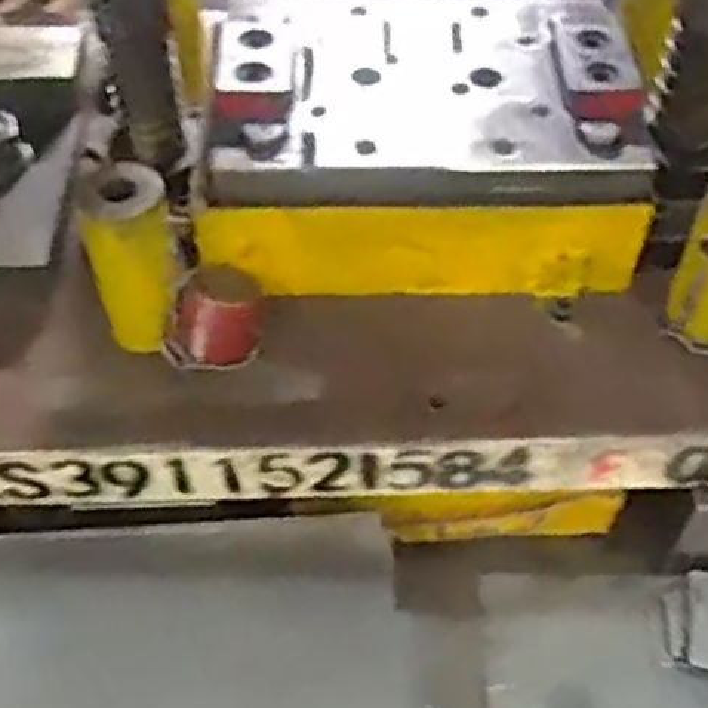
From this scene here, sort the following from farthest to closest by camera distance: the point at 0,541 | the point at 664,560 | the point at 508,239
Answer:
the point at 664,560 > the point at 508,239 > the point at 0,541

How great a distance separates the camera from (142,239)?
47.4cm

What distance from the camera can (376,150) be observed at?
504 millimetres

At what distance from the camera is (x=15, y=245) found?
54.2 centimetres

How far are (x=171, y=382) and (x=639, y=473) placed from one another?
249 mm

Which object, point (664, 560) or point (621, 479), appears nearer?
point (621, 479)

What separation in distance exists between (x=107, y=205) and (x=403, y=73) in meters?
0.184

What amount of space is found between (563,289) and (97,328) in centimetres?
25.5

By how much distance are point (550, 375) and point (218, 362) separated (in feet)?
0.594

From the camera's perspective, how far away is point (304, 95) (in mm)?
532

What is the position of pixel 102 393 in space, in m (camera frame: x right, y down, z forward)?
(-0.128, 0.020, 0.519)

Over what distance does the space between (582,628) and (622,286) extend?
0.644 ft

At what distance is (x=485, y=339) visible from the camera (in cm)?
56.7

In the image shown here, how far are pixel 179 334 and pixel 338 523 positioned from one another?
5.14 inches

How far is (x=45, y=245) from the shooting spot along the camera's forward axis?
1.779 ft

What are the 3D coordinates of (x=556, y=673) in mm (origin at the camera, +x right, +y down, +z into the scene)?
(112, 178, 554)

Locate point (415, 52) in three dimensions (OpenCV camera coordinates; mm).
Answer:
(34, -168, 557)

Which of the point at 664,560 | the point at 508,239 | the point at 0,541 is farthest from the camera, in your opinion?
the point at 664,560

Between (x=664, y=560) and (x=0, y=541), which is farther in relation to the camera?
(x=664, y=560)

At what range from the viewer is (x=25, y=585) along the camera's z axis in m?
0.489

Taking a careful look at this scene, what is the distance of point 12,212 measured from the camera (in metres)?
0.556

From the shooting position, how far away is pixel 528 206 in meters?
0.512

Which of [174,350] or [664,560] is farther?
[664,560]
